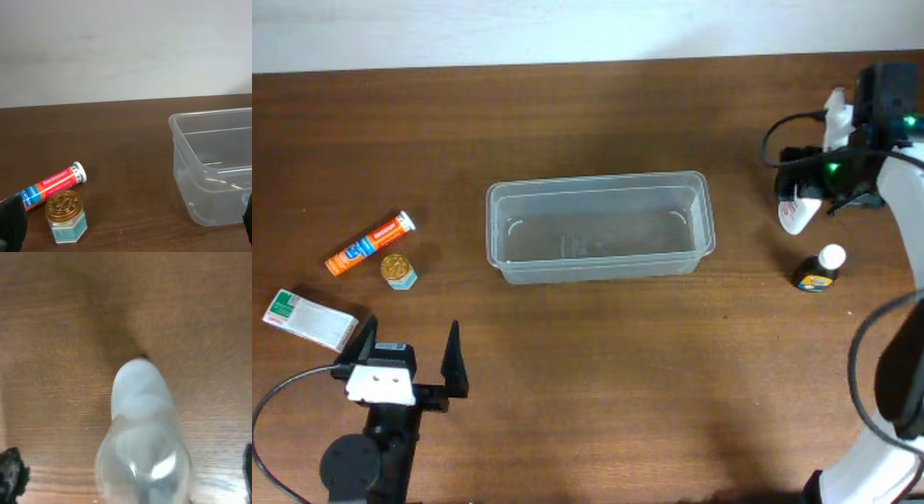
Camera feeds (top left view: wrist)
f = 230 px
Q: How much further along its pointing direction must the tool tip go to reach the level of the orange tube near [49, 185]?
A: 17.4cm or so.
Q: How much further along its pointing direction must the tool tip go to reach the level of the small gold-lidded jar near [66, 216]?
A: 10.4cm or so.
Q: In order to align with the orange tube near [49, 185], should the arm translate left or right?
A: Going by the photo, left.
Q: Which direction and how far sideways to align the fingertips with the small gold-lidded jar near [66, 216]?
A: 7.6cm to the left, more or less.
